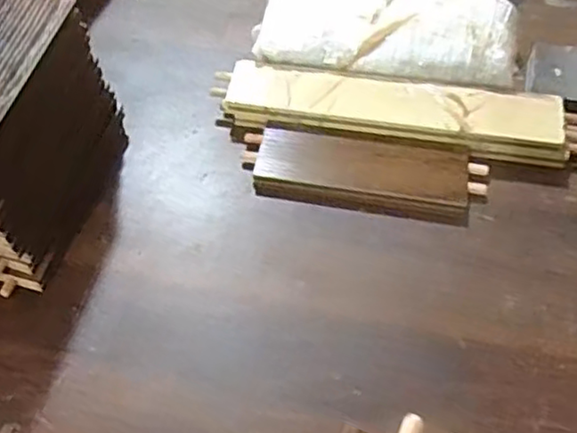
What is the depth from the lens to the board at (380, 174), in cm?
57.2
